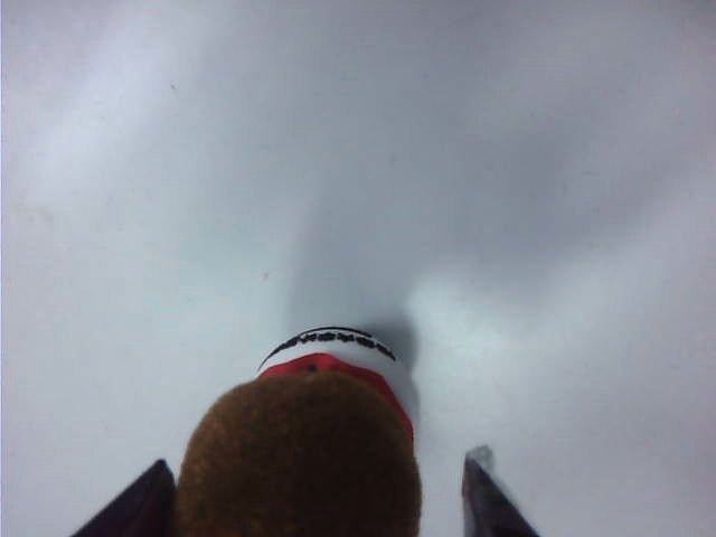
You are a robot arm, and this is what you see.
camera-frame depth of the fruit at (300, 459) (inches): 3.2
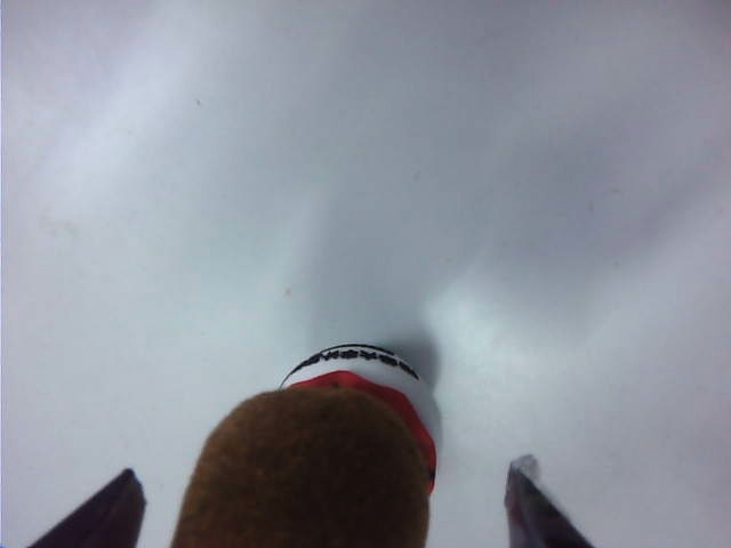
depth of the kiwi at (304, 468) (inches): 3.6
